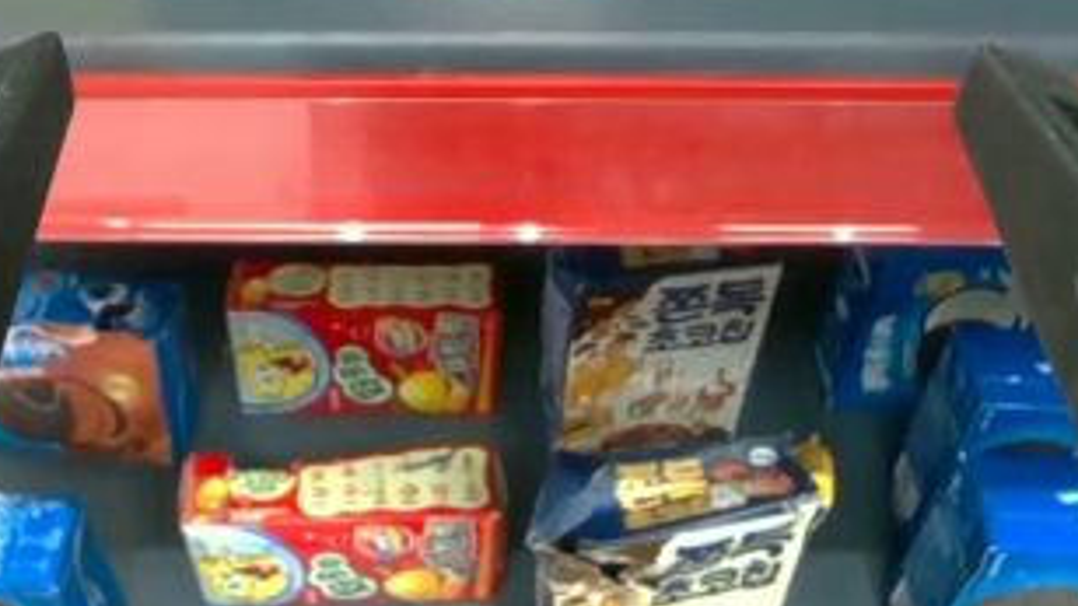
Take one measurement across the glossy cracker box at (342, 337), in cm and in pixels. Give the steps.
Real size ≈ 14.7 cm
Endpoints: (231, 335), (497, 341)
Size in pixels = √((497 - 231)² + (341 - 335)²) = 266 px
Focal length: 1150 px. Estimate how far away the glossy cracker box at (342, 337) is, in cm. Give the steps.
Depth = focal length × real size / size in pixels = 1150 × 14.7 / 266 = 63.6 cm
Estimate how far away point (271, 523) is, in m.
0.533
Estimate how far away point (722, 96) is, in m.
0.265
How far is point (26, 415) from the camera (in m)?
0.635
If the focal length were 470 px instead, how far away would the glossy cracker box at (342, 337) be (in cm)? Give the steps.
Depth = focal length × real size / size in pixels = 470 × 14.7 / 266 = 26.0 cm
